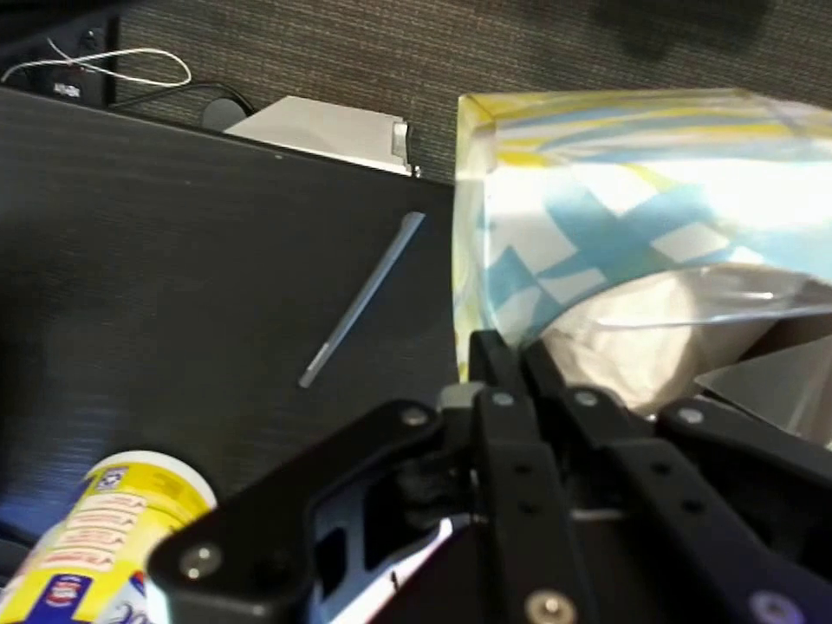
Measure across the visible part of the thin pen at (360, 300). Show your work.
Actual span: about 15.1 cm
Opposite edges: (304, 387), (418, 212)
Apparent span = sqrt((418 - 304)^2 + (387 - 212)^2) = 209 px
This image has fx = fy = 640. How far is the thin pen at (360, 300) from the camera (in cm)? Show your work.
Depth = focal length * actual span / apparent span = 640 * 15.1 / 209 = 46.2 cm
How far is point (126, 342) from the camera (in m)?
0.449
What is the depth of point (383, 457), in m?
0.108
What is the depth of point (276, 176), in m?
0.401
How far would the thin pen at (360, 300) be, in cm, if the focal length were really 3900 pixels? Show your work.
Depth = focal length * actual span / apparent span = 3900 * 15.1 / 209 = 281.8 cm
